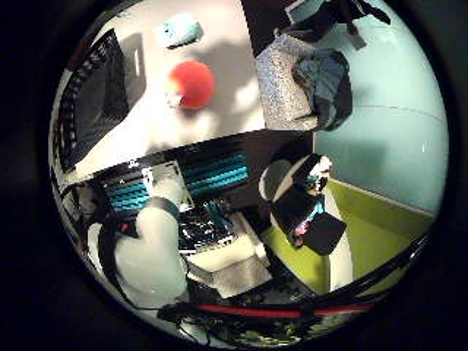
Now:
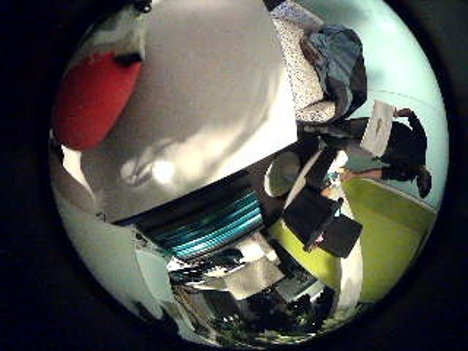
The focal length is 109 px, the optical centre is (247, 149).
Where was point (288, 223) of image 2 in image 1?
[275, 214]
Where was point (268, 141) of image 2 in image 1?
[249, 124]
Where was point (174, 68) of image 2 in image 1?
[220, 95]
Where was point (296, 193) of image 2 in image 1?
[284, 190]
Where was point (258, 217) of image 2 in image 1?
[245, 174]
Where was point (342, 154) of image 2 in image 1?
[325, 159]
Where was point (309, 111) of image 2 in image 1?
[295, 122]
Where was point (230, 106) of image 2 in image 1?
[236, 109]
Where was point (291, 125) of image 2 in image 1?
[261, 120]
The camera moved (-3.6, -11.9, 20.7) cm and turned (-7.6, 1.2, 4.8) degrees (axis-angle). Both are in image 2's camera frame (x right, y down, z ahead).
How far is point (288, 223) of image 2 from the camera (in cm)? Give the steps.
Match in image 1: (275, 214)
Lens distortion: too large to triangulate
Depth ≈ 64.3 cm
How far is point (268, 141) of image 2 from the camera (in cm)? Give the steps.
Match in image 1: (249, 124)
Lens distortion: small
Without the rotation = (249, 124) rotated by (7.6, -1.2, -4.8) degrees = (244, 108)
Parallax in y = 108 - 141 = -33 px
Pixels from centre = 108 - 149 = -41 px
Depth = (focal length * move down - pixels from centre * move ahead) / parallax = (109 * (-11.9) - (-41) * 20.7) / (-33) = (-1297.1 - (-848.7)) / (-33) = -448.4 / (-33) = 13.6 cm
